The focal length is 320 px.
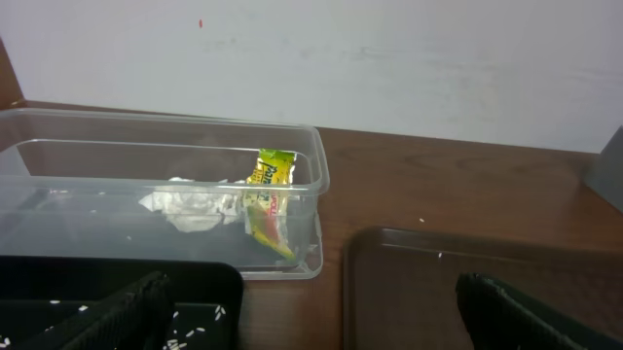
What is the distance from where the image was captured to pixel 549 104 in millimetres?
575

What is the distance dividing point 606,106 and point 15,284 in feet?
2.84

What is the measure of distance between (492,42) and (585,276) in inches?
15.09

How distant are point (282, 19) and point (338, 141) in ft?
0.74

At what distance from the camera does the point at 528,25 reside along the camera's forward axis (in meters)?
0.51

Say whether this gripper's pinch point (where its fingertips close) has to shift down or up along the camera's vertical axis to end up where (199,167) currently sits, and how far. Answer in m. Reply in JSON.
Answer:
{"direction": "up", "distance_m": 0.043}

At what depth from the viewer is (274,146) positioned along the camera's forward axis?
36.4 cm

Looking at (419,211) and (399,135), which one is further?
(399,135)

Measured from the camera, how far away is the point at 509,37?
1.712 feet

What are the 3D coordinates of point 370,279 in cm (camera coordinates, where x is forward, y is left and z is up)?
(30.7, -5.5, -10.1)

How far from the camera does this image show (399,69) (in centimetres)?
55.5

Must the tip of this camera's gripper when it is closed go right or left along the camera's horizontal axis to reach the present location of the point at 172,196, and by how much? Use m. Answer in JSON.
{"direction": "left", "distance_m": 0.113}

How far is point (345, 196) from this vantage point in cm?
42.6

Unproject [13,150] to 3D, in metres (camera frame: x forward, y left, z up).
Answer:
(0.318, 0.306, 0.026)

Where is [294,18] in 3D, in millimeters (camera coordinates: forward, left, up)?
(521, 32, 259)

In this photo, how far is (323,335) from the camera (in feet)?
0.83

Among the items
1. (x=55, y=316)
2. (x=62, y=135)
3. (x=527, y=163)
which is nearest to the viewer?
(x=55, y=316)

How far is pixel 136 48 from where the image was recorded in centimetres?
55.3

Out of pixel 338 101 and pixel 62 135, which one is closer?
pixel 62 135

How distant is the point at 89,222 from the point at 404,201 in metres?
0.35

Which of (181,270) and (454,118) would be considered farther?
(454,118)

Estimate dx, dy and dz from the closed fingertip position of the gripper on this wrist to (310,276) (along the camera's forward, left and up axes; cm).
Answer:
(20.7, 0.3, -6.3)

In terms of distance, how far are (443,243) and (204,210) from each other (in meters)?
0.26

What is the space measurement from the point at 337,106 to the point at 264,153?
10.79 inches

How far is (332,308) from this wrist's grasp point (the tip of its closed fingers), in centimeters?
20.0

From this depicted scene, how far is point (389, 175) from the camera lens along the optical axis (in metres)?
0.48

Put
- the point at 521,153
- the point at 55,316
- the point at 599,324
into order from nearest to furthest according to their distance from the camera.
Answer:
the point at 55,316 < the point at 599,324 < the point at 521,153
